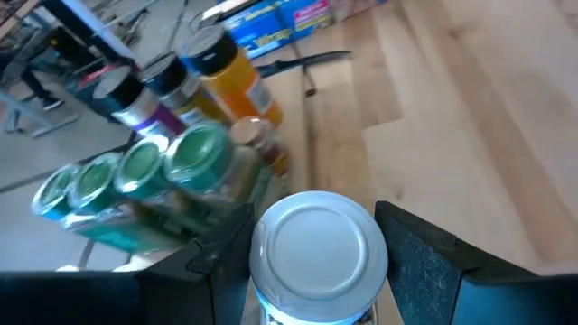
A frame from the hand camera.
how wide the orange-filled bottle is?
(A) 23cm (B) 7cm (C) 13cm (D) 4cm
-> (D)
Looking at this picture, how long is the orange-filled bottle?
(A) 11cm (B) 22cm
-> (A)
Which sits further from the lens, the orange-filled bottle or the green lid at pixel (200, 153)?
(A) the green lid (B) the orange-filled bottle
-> (B)
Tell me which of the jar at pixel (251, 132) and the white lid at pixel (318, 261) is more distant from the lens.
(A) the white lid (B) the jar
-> (B)
